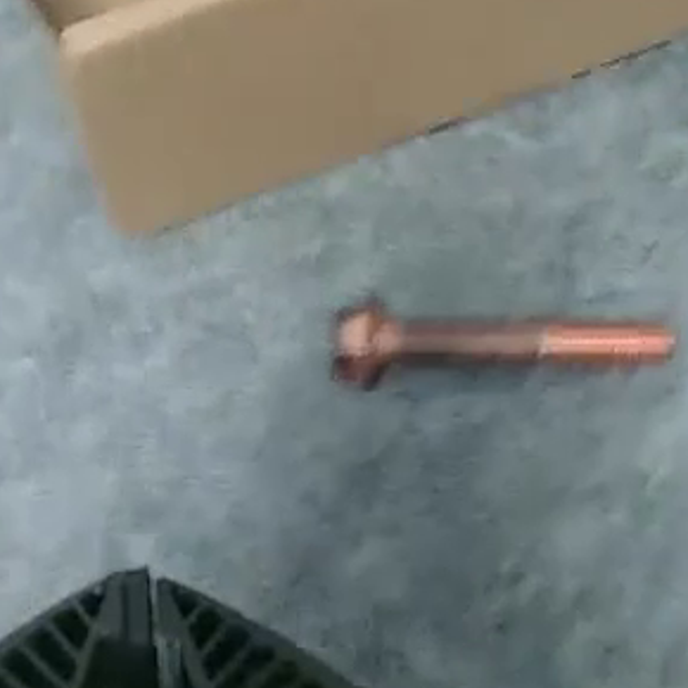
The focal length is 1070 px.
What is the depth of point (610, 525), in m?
0.195
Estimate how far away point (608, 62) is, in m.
0.224
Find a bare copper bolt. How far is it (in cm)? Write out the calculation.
Position in the image: (371, 342)
Edge pixels: (334, 341), (644, 365)
Size in pixels = √((644 - 334)² + (365 - 341)²) = 311 px
Real size ≈ 5.8 cm
Distance from the camera = focal length · real size / size in pixels = 1070 · 5.8 / 311 = 20.0 cm
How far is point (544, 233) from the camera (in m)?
0.211
